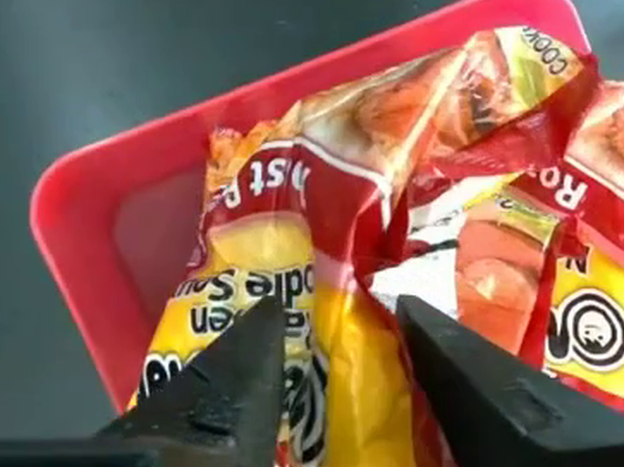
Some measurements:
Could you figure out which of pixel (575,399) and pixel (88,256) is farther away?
Pixel (88,256).
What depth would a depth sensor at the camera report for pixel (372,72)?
6.9 inches.
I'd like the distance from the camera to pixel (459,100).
5.0 inches.
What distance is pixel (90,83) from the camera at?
8.8 inches.
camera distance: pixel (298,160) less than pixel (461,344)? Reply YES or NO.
NO.
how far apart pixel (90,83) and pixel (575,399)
8.4 inches.
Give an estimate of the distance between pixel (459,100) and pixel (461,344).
2.5 inches.
